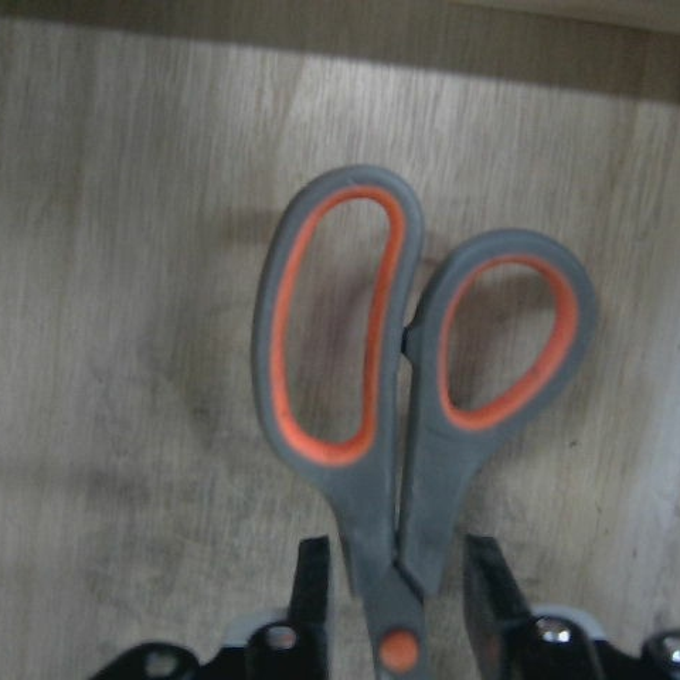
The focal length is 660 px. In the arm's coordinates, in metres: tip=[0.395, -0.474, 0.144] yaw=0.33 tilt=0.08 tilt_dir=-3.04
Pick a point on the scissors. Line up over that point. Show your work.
Scissors: at (394, 563)
Where the gripper would land: (397, 573)
Gap right in the image ≈ -0.001 m
Gap up in the image ≈ 0.003 m
Image right, in the arm's axes = (cos(yaw), sin(yaw)) = (cos(0.33), sin(0.33)) = (0.946, 0.324)
Image up, in the arm's axes = (-sin(yaw), cos(yaw)) = (-0.324, 0.946)
Move = gap right · image right + gap up · image up = -0.001 · (0.946, 0.324) + 0.003 · (-0.324, 0.946) = (-0.002, 0.003) m
Goal = tip + move = (0.395, -0.474) + (-0.002, 0.003) = (0.393, -0.471) m
Distance to move = √((-0.002)² + 0.003²) = 0.004 m
Lined up before moving (within 0.02 m)? 0.004 < 0.02, so yes
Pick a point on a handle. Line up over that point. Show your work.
Handle: at (353, 468)
Where the gripper would land: (397, 573)
Gap right in the image ≈ -0.011 m
Gap up in the image ≈ 0.028 m
Image right, in the arm's axes = (cos(yaw), sin(yaw)) = (cos(0.33), sin(0.33)) = (0.946, 0.324)
Image up, in the arm's axes = (-sin(yaw), cos(yaw)) = (-0.324, 0.946)
Move = gap right · image right + gap up · image up = -0.011 · (0.946, 0.324) + 0.028 · (-0.324, 0.946) = (-0.019, 0.023) m
Goal = tip + move = (0.395, -0.474) + (-0.019, 0.023) = (0.376, -0.451) m
Distance to move = √((-0.019)² + 0.023²) = 0.030 m
Lined up before moving (within 0.02 m)? 0.030 ≥ 0.02, so no
